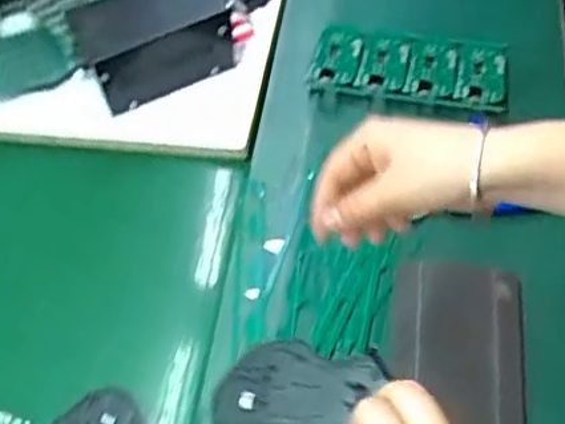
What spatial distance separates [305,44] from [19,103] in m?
0.285

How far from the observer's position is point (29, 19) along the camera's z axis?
0.778 m

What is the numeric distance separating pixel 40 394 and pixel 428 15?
2.382 feet

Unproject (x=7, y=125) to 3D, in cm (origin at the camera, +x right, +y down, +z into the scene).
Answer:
(-26.7, -8.4, 76.1)

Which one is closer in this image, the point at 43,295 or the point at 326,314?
the point at 326,314

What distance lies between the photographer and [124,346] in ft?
2.718

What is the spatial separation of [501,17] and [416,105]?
50.4 centimetres

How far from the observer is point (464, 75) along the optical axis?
730 millimetres

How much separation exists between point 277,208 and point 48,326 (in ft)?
0.988

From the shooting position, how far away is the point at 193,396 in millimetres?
596

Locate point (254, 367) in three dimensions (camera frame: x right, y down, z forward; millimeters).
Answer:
(-17, 97, 487)

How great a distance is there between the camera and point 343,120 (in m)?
0.709

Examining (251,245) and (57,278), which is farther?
(57,278)

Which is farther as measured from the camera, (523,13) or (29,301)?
(523,13)

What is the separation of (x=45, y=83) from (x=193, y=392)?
0.349m

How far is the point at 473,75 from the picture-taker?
730mm

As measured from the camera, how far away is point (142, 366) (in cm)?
83.5

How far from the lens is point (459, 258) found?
0.630m

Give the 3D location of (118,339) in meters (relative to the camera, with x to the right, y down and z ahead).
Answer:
(-0.172, 0.134, 0.826)

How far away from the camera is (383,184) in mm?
449

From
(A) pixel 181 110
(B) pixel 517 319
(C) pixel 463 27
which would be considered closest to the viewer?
(B) pixel 517 319

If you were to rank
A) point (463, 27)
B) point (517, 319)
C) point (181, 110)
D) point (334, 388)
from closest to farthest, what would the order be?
point (334, 388), point (517, 319), point (181, 110), point (463, 27)

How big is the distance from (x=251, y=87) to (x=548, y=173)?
38.4cm
